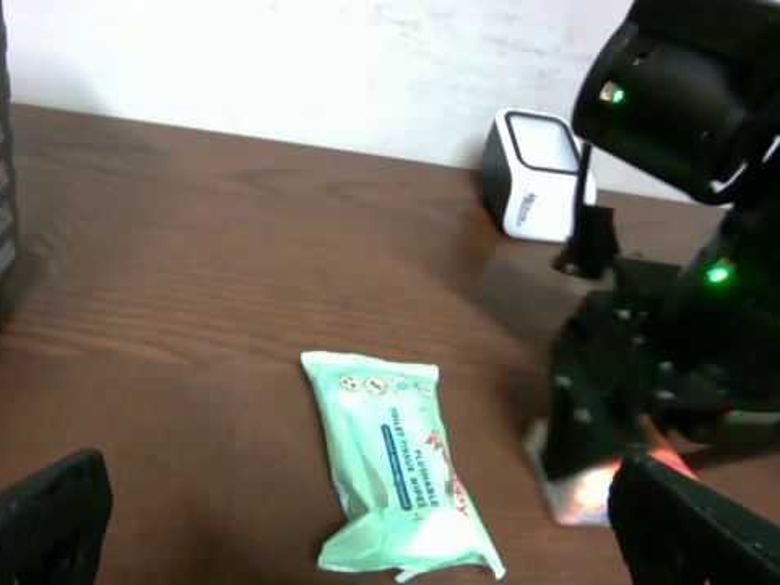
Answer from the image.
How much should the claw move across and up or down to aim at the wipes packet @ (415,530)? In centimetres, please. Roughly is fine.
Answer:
right 3 cm; down 12 cm
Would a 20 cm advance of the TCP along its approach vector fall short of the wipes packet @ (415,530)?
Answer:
no
